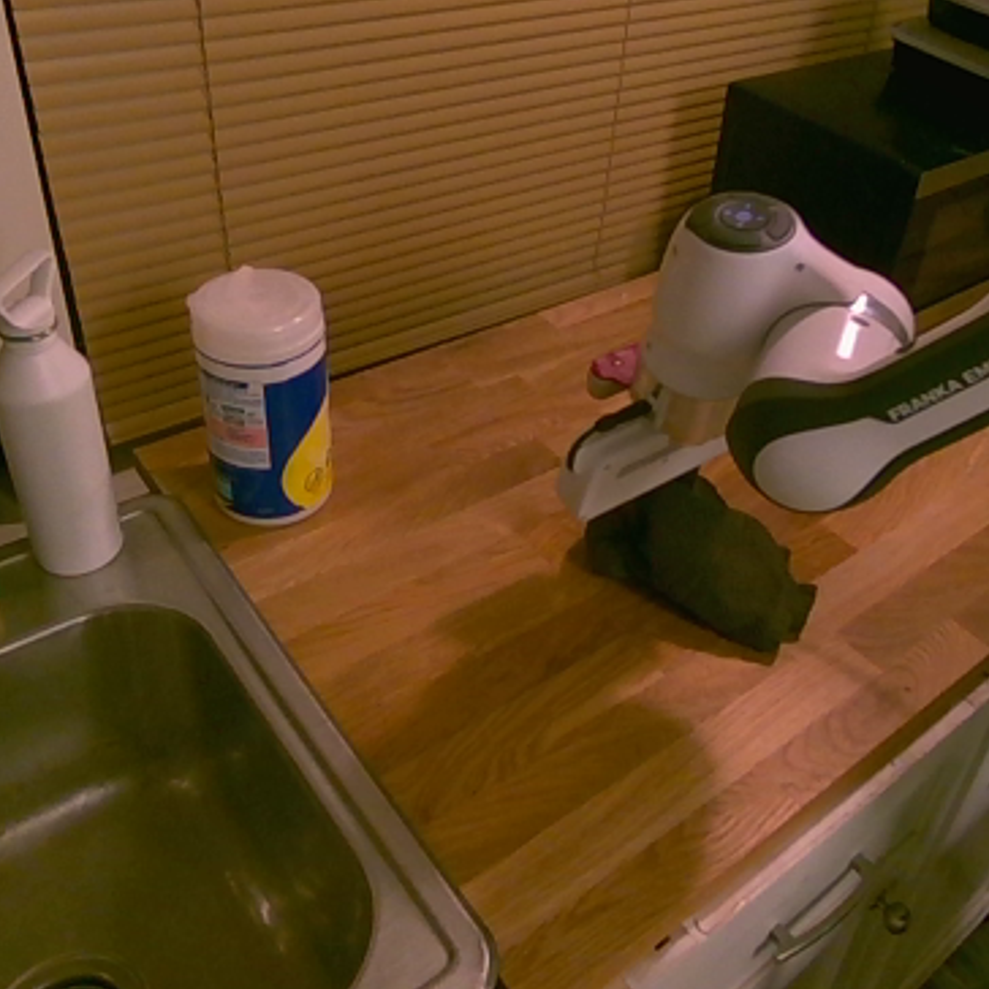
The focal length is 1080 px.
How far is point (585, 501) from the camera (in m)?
0.801
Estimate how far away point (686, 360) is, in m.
0.739
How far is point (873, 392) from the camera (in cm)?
61.0
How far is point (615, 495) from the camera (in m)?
0.821
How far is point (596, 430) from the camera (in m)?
0.769
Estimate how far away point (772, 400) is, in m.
0.644
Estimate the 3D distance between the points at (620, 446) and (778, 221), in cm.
20.0
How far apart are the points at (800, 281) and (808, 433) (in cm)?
11.1
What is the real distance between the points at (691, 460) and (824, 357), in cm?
21.9
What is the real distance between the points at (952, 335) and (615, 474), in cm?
28.9
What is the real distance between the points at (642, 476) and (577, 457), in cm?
7.1
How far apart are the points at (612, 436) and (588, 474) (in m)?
0.033
